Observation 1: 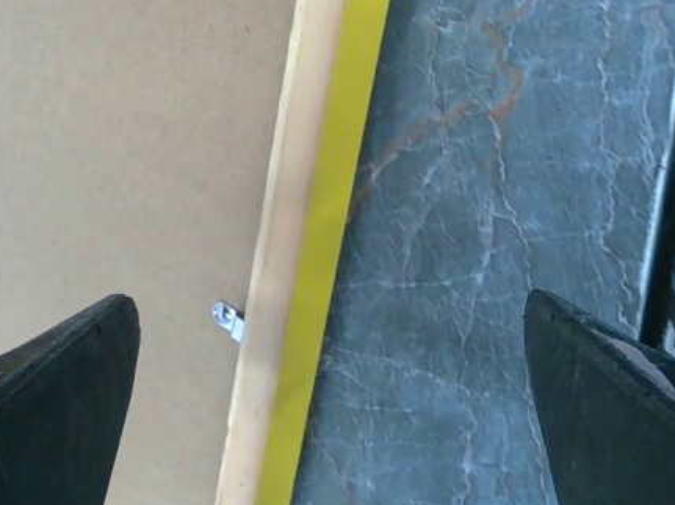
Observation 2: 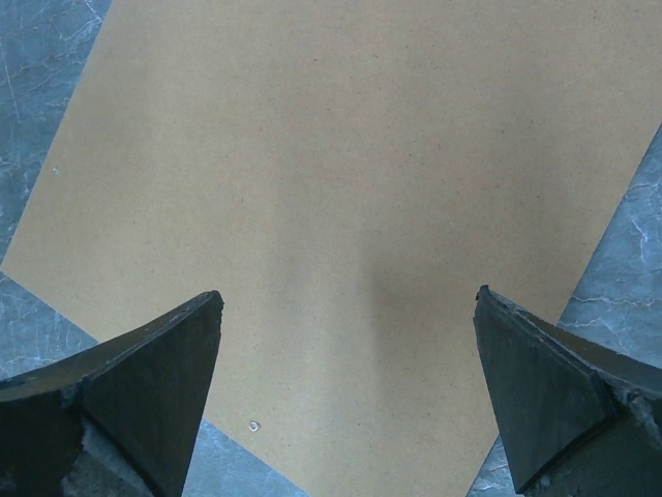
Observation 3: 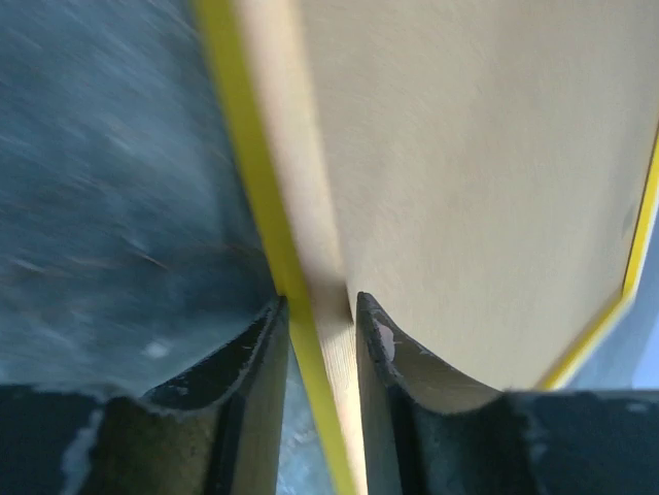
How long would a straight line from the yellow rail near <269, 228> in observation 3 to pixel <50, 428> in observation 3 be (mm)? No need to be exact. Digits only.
105

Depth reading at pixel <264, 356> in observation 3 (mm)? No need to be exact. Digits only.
93

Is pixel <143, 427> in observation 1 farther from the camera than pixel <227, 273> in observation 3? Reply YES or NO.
YES

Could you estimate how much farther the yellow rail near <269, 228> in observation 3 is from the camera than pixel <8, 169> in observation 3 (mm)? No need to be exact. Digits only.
45

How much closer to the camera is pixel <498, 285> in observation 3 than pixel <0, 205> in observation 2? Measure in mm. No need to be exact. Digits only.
56

